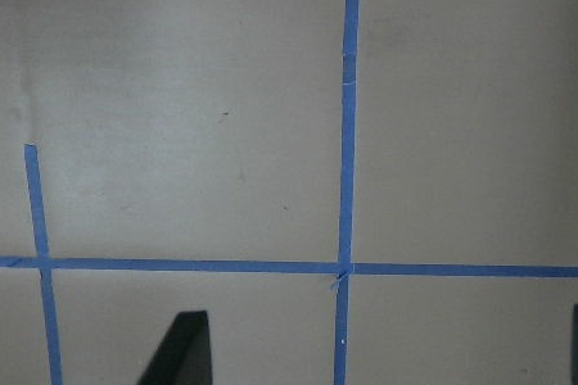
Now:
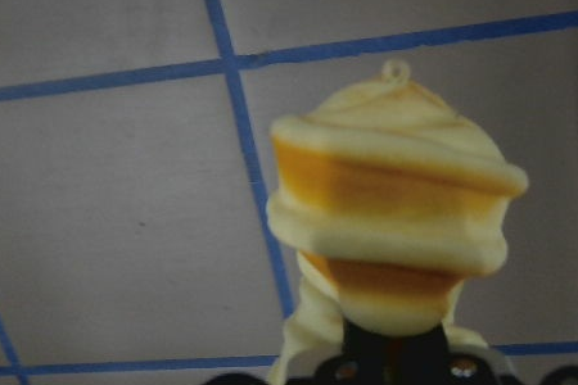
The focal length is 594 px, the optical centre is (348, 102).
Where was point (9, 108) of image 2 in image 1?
out of view
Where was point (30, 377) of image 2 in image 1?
[53, 272]
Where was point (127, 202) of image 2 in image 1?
[219, 89]
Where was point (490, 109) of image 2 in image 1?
[565, 42]
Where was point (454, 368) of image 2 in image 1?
on the gripper
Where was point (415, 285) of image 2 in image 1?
moved
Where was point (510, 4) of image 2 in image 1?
out of view
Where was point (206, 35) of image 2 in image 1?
out of view
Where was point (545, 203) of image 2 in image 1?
out of view
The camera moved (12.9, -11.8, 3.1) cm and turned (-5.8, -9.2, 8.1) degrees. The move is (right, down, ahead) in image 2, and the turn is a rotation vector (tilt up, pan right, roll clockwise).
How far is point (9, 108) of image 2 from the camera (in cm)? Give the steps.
In image 1: out of view, so can't triangulate
Estimated depth ≈ 40.8 cm
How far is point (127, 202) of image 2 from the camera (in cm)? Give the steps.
In image 1: (219, 89)
Lens distortion: small
Corrected for the turn = (219, 89) rotated by (5.8, 9.2, -8.1) degrees = (311, 41)
Parallax in x = 311 − 127 = 184 px
Pixels from centre = 311 − 348 = -37 px
Depth = (focal length × move right − pixels from centre × move ahead) / parallax = (594 × 12.9 − (-37) × 3.1) / 184 = (7662.6 − (-114.7)) / 184 = 7777.3 / 184 = 42.3 cm
